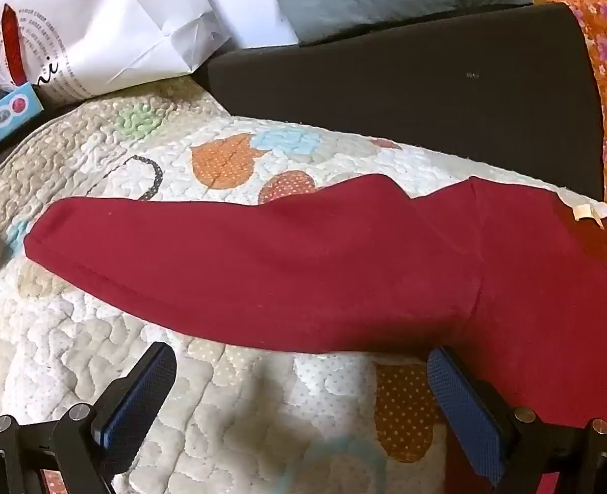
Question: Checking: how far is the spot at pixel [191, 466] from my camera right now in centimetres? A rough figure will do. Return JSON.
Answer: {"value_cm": 13}

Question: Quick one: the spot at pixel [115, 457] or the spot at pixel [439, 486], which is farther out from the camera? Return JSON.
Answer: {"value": "spot at pixel [439, 486]"}

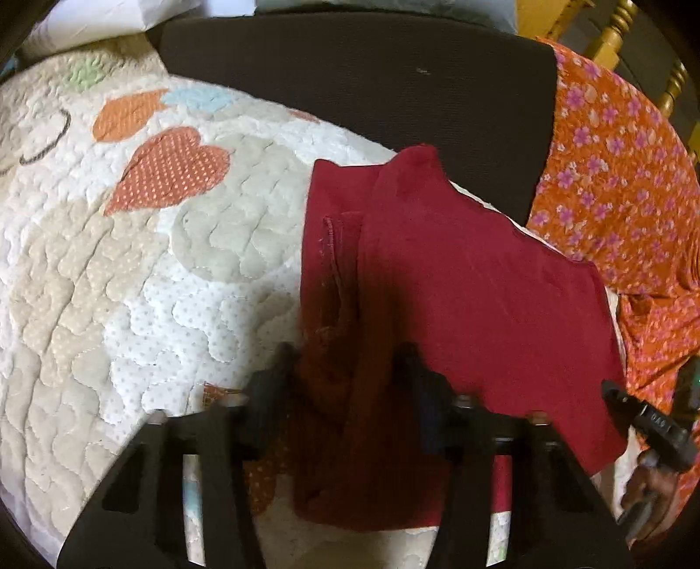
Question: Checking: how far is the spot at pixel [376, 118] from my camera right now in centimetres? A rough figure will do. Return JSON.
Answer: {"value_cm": 28}

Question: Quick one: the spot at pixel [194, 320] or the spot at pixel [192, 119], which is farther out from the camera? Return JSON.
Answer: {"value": "spot at pixel [192, 119]"}

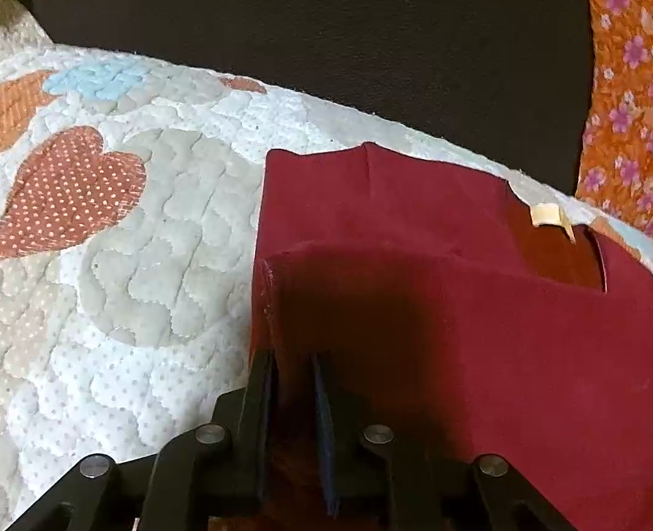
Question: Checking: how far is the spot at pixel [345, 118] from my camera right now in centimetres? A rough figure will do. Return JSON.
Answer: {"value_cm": 27}

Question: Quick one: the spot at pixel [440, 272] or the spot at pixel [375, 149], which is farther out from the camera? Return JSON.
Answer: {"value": "spot at pixel [375, 149]"}

